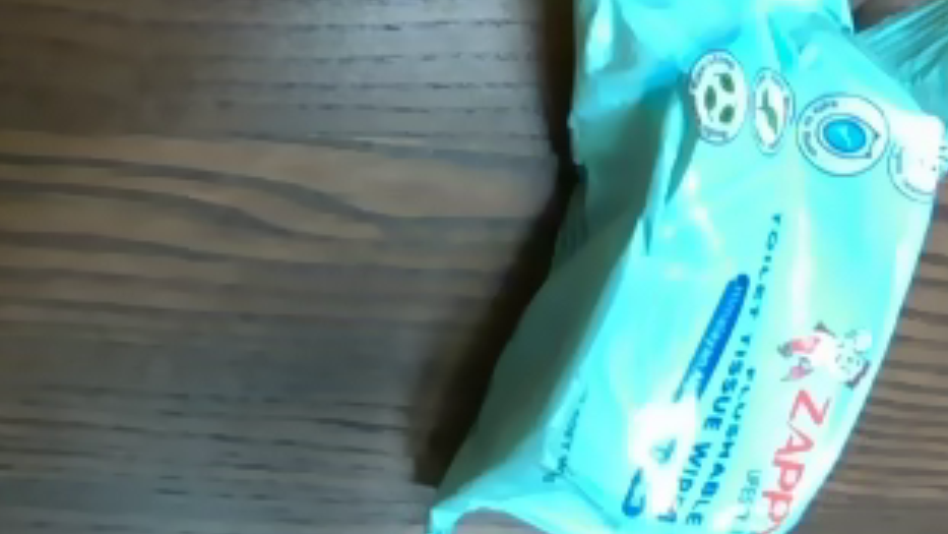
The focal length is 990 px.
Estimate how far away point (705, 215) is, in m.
0.163
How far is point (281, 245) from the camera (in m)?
0.192
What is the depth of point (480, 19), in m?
0.183
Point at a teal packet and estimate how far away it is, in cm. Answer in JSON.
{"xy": [772, 129], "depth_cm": 15.8}
